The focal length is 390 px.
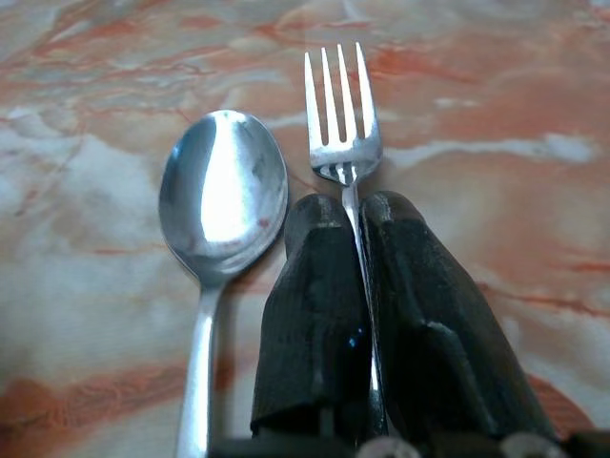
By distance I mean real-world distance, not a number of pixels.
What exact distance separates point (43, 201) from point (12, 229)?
0.047 ft

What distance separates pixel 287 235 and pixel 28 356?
0.078m

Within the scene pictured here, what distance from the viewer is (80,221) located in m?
0.135

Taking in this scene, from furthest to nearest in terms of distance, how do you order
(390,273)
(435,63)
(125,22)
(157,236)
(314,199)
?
(125,22)
(435,63)
(157,236)
(314,199)
(390,273)

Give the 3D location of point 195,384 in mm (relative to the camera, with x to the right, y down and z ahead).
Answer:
(-26, 37, 90)

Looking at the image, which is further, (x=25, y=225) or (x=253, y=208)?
(x=25, y=225)

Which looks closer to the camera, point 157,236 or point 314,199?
point 314,199

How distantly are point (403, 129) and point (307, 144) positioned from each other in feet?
0.128

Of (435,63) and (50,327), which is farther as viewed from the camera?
(435,63)

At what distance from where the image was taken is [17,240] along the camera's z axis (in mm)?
131

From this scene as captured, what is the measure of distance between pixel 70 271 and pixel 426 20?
218 mm

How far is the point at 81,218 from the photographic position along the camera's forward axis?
0.136 m

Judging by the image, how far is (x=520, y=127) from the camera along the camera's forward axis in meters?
0.149

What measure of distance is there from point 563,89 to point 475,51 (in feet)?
0.154

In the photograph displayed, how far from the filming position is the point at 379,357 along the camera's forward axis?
0.077m

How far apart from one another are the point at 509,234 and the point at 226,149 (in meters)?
0.091

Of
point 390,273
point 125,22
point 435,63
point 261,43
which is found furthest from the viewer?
point 125,22

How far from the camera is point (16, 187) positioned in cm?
15.1

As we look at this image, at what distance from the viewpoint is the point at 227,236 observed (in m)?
0.109

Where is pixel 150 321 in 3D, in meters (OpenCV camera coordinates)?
(-0.044, 0.027, 0.108)

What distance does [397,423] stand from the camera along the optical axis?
7.5 cm

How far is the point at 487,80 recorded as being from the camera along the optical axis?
17.3cm

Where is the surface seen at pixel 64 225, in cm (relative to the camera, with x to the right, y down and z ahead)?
(-8.5, 0.0, 13.4)
